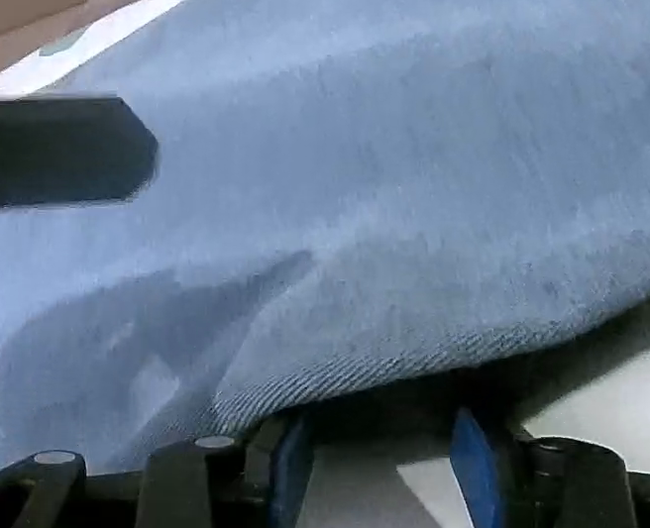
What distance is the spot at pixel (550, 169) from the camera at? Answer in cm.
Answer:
About 15.3 cm from the camera.
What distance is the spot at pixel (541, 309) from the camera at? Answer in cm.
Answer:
About 12.8 cm from the camera.
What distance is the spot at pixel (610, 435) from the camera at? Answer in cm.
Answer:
About 13.3 cm from the camera.
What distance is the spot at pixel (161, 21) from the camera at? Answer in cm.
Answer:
About 28.0 cm from the camera.
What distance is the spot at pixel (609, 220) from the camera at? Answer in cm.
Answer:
About 13.9 cm from the camera.
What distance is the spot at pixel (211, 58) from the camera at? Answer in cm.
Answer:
About 24.8 cm from the camera.
